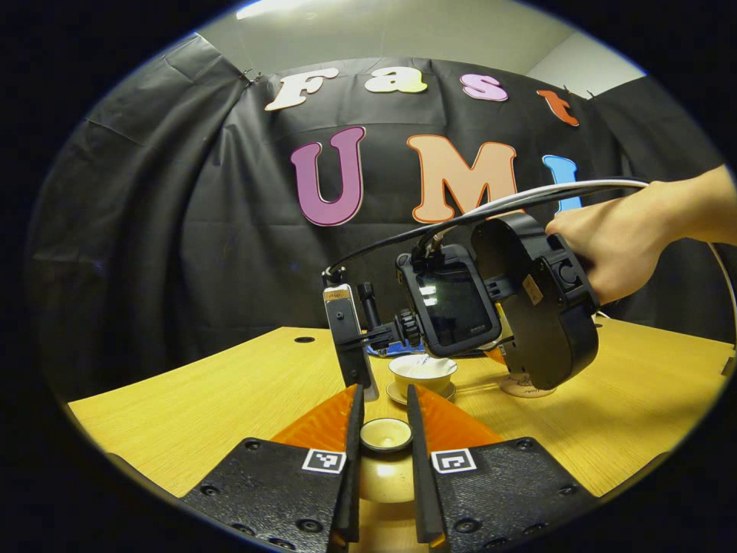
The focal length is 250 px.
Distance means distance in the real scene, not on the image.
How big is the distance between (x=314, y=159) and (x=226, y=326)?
64.6cm

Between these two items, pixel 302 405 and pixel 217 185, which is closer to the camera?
pixel 302 405

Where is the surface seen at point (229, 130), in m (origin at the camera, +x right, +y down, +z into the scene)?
(-0.524, -0.605, 0.640)

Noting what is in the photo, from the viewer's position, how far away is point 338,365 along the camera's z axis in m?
0.412

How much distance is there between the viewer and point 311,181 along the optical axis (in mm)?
676

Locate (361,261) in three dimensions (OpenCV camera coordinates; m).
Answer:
(-0.021, -0.047, 0.676)

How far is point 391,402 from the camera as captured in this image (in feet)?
0.891

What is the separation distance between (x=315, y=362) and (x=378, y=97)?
35.89 inches

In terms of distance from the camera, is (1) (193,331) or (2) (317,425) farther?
(1) (193,331)

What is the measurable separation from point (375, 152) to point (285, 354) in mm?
652

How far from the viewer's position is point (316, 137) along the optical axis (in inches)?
26.41

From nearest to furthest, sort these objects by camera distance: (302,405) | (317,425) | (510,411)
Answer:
(317,425)
(510,411)
(302,405)

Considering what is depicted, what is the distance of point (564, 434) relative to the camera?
13.6 cm

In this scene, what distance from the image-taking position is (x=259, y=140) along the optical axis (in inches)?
27.17

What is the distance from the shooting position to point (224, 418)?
207 millimetres

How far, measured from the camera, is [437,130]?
61.2 centimetres

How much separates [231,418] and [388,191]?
2.188 feet

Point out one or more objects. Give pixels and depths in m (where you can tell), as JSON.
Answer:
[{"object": "wooden table", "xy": [217, 399], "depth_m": 0.251}, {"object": "coaster", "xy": [528, 388]}, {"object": "tan teacup lid", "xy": [386, 440], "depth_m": 0.088}, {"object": "white teacup", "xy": [423, 368]}]
